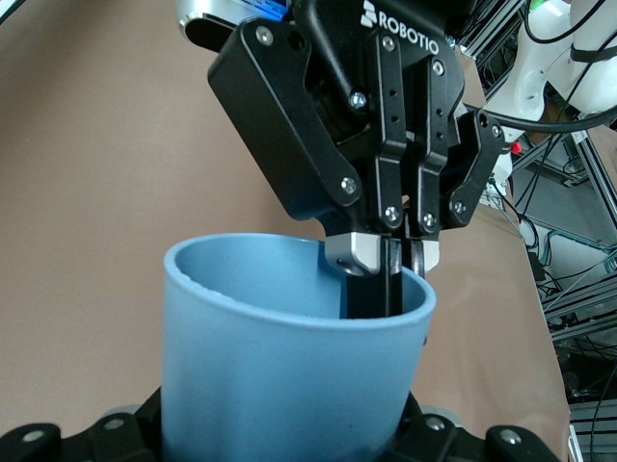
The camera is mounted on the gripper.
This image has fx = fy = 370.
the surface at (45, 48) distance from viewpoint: 64.5 centimetres
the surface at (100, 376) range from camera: 45.7 centimetres
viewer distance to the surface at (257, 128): 11.3 centimetres
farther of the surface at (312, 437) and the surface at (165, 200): the surface at (165, 200)
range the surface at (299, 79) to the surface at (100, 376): 48.6 centimetres
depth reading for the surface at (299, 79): 10.7 centimetres
